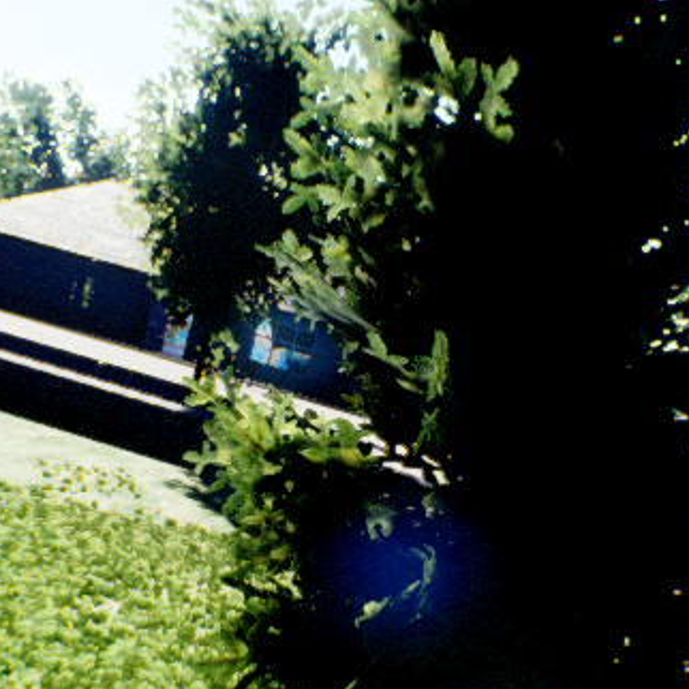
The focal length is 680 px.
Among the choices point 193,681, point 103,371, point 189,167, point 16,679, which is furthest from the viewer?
point 103,371

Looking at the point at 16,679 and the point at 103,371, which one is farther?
the point at 103,371

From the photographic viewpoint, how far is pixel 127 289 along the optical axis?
3255 centimetres

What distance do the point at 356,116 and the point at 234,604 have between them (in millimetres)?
4063

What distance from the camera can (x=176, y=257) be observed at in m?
12.3

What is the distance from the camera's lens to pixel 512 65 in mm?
3860

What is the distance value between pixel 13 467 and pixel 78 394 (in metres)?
3.32

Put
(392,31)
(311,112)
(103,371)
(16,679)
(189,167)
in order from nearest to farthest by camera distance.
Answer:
(16,679)
(392,31)
(311,112)
(189,167)
(103,371)

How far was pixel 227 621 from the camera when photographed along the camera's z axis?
534 cm

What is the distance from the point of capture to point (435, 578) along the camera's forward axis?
393 centimetres

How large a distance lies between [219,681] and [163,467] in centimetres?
651

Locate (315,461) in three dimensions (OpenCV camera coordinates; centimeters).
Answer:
(-20, 80, 451)

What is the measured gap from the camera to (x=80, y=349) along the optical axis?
2393 cm

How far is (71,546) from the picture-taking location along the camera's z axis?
6112 mm

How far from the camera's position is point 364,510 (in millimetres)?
5041

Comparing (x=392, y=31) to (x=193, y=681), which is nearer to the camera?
(x=193, y=681)

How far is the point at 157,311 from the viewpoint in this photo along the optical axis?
31.6m

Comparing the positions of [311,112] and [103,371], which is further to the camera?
[103,371]

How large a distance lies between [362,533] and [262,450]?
4.33 feet

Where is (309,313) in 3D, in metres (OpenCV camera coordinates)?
(-0.29, -0.21, 5.55)

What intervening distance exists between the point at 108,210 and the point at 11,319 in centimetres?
969

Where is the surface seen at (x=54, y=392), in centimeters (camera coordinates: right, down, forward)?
(-489, 86, 1144)

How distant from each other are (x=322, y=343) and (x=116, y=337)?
9844 mm
